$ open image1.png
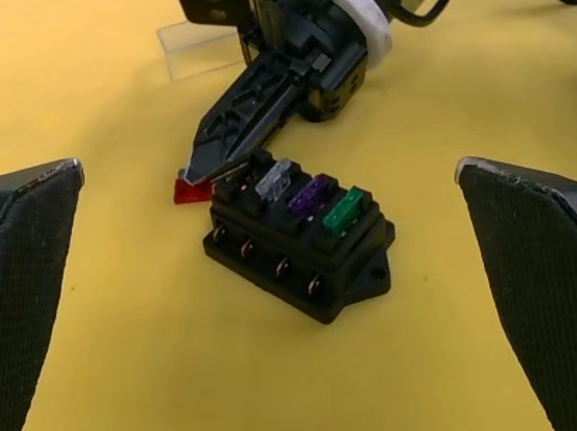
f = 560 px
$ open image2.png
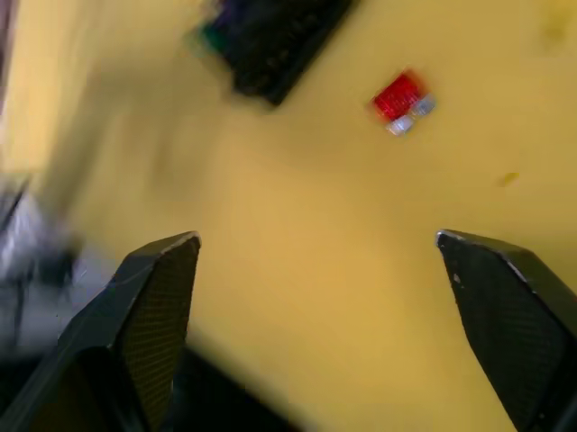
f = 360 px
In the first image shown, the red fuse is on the left.
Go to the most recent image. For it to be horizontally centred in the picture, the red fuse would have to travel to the left.
